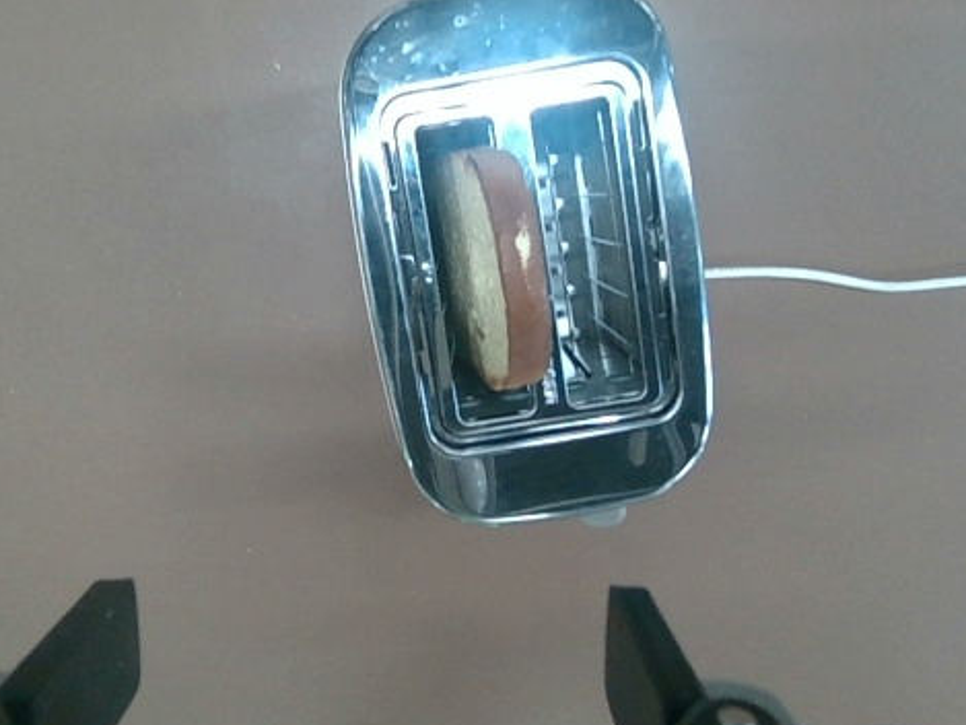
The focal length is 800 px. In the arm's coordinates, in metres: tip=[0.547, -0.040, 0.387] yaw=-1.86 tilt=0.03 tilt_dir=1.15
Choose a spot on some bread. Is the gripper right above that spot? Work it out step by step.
Bread: at (495, 268)
Spot straight below the gripper: (418, 392)
Offset right in the picture ≈ 0.033 m
Offset up in the picture ≈ 0.060 m
Picture right, in the arm's axes = (cos(yaw), sin(yaw)) = (cos(-1.86), sin(-1.86)) = (-0.285, -0.958)
Picture up, in the arm's axes = (-sin(yaw), cos(yaw)) = (0.958, -0.285)
Move = offset right · picture right + offset up · picture up = 0.033 · (-0.285, -0.958) + 0.060 · (0.958, -0.285) = (0.048, -0.049) m
Target = tip + move = (0.547, -0.040) + (0.048, -0.049) = (0.595, -0.089) m
Length of the move = √(0.048² + (-0.049)²) = 0.069 m
Lined up (within 0.02 m)? 0.069 ≥ 0.02, so no
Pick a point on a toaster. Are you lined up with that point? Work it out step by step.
Toaster: at (530, 19)
Spot straight below the gripper: (418, 392)
Offset right in the picture ≈ 0.051 m
Offset up in the picture ≈ 0.166 m
Picture right, in the arm's axes = (cos(yaw), sin(yaw)) = (cos(-1.86), sin(-1.86)) = (-0.285, -0.958)
Picture up, in the arm's axes = (-sin(yaw), cos(yaw)) = (0.958, -0.285)
Move = offset right · picture right + offset up · picture up = 0.051 · (-0.285, -0.958) + 0.166 · (0.958, -0.285) = (0.144, -0.096) m
Target = tip + move = (0.547, -0.040) + (0.144, -0.096) = (0.691, -0.136) m
Length of the move = √(0.144² + (-0.096)²) = 0.173 m
Lined up (within 0.02 m)? 0.173 ≥ 0.02, so no
